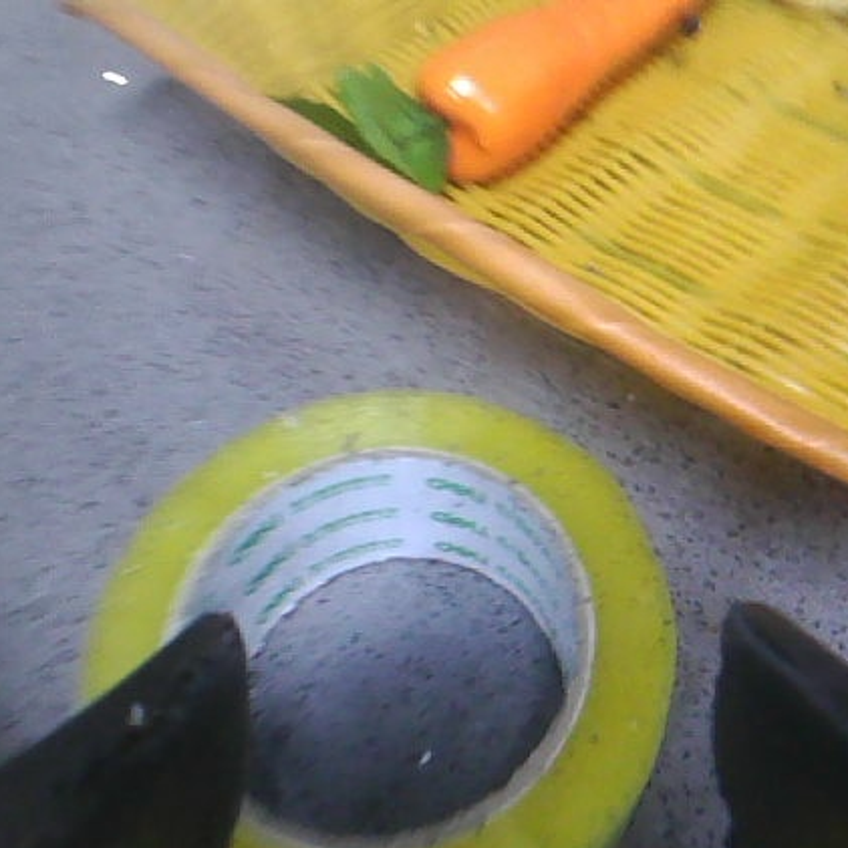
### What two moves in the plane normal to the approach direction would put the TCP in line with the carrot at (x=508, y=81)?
Jog 0.012 m to the right and 0.069 m up.

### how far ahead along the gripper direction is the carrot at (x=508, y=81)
The carrot at (x=508, y=81): 0.211 m.

